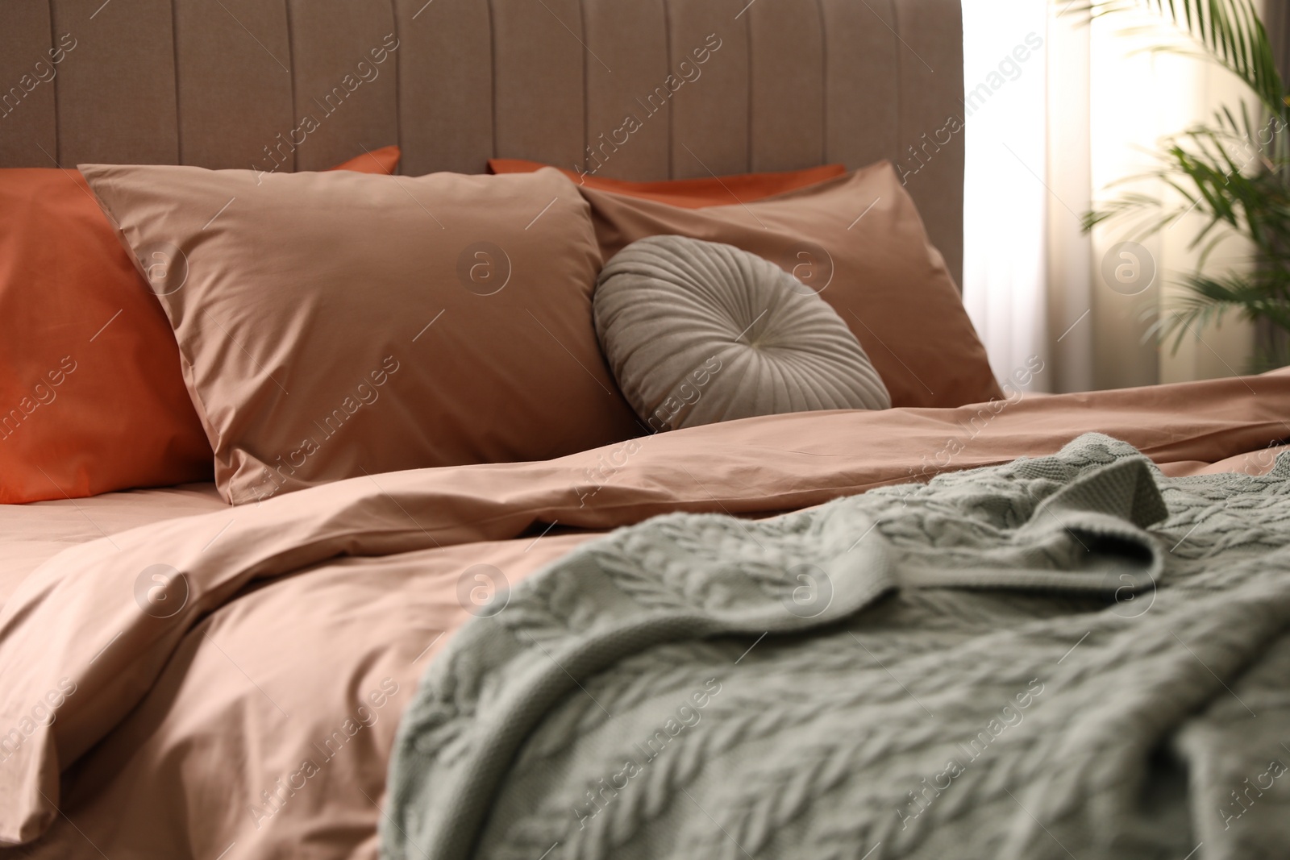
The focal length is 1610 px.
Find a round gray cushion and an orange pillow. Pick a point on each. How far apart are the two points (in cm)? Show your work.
Round gray cushion: pixel (722, 337), depth ≈ 211.7 cm
Orange pillow: pixel (689, 187), depth ≈ 262.6 cm
Offset in the image plane ≈ 27.5 cm
Depth offset = 262.6 − 211.7 = 50.9 cm
Total distance = √(offset in the image plane² + depth offset²) = √(27.5² + 50.9²) = 57.9 cm
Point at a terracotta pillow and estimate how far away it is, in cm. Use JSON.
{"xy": [372, 316], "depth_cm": 191.7}
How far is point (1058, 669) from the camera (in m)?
1.214
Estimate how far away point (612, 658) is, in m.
1.265
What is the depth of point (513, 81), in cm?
254.4
